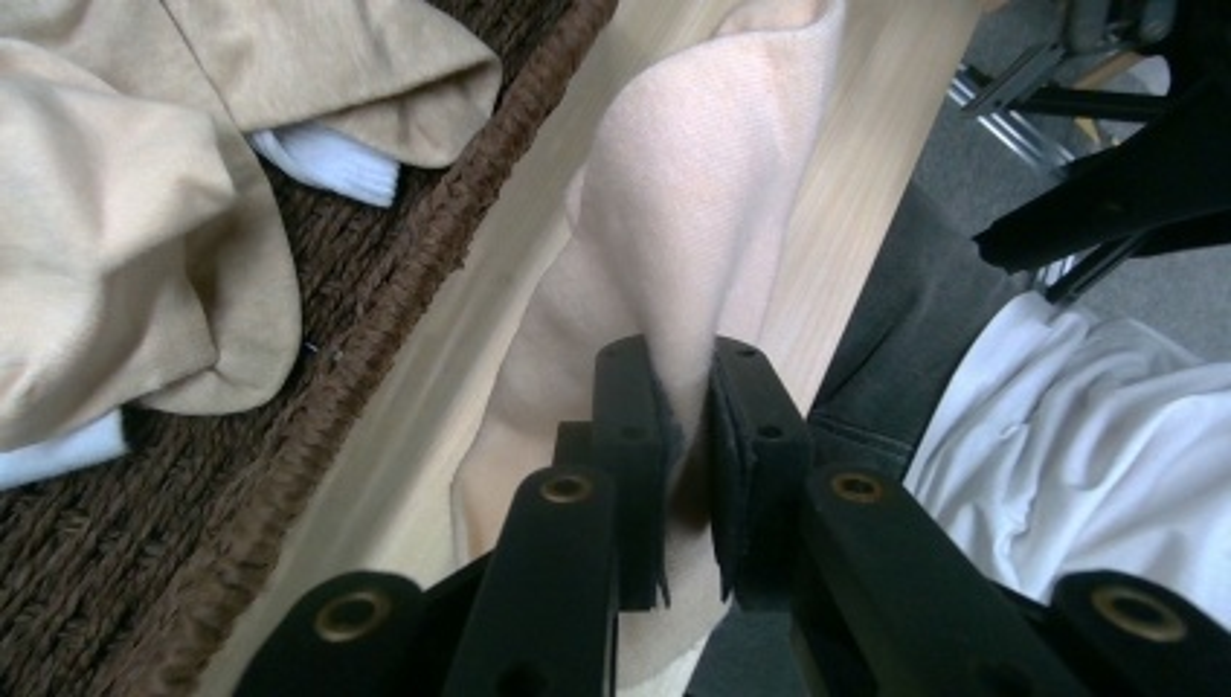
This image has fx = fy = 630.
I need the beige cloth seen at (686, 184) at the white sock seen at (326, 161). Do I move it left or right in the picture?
left
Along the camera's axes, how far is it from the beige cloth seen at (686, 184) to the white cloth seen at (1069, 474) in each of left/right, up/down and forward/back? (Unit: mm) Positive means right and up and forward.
[220, -87, 227]
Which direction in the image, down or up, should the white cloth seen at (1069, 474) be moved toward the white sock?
up
